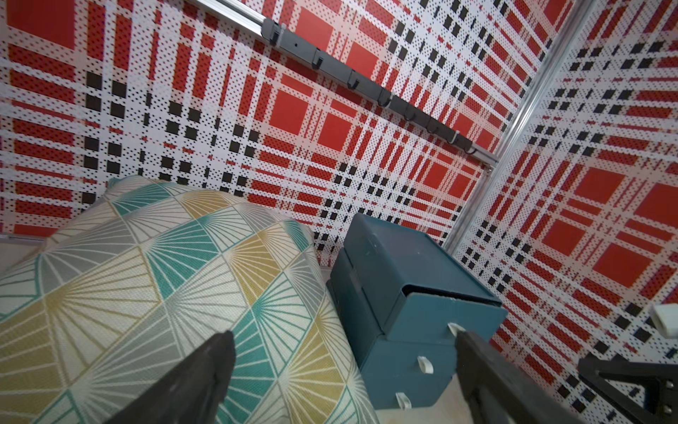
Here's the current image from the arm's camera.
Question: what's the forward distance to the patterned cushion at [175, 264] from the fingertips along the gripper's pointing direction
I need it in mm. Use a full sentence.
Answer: The gripper's remaining advance to be level with the patterned cushion at [175, 264] is 143 millimeters.

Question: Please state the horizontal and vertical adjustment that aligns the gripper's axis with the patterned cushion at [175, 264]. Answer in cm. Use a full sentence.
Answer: It's 18.1 centimeters to the left and 7.8 centimeters down in the gripper's frame.

